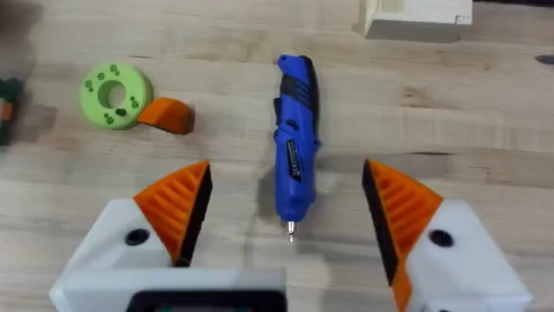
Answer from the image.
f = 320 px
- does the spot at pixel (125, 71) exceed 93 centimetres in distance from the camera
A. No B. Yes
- A.
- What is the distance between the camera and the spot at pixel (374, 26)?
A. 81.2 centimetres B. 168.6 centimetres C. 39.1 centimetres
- C.
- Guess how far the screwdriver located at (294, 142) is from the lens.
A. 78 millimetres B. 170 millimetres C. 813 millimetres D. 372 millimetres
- D.
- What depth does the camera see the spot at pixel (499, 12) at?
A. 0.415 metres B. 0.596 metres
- A.
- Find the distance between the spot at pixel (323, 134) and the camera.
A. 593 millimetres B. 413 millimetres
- B.
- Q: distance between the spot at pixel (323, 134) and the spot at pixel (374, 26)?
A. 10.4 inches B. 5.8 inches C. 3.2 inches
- B.
